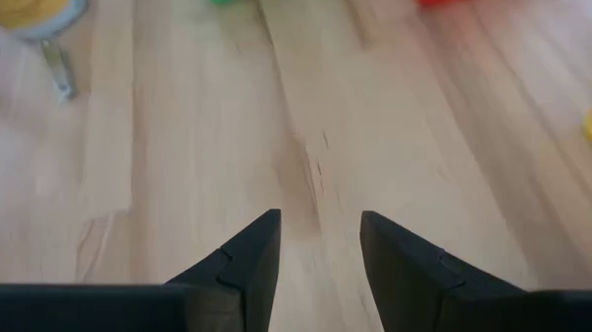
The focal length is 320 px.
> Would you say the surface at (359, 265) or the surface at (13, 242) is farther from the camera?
The surface at (13, 242).
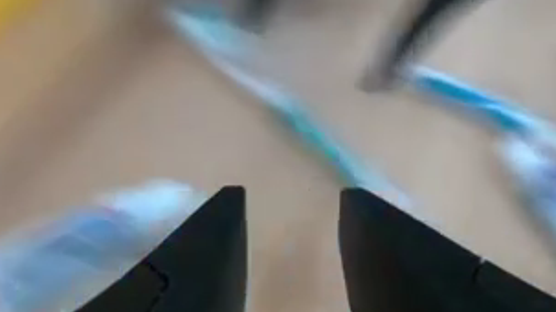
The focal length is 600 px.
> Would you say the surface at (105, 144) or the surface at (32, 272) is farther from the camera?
The surface at (105, 144).
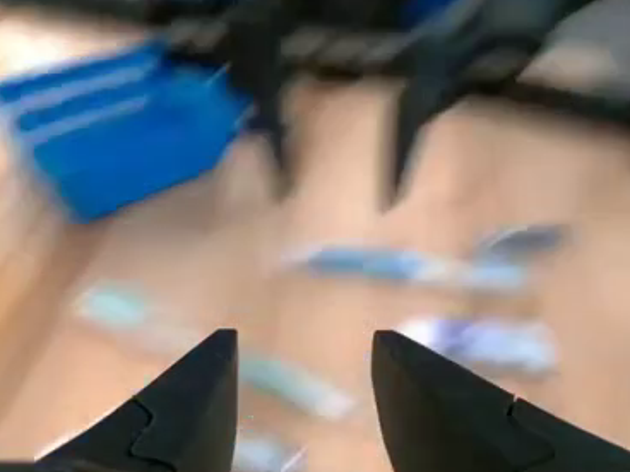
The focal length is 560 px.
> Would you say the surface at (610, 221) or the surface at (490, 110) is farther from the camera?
The surface at (490, 110).
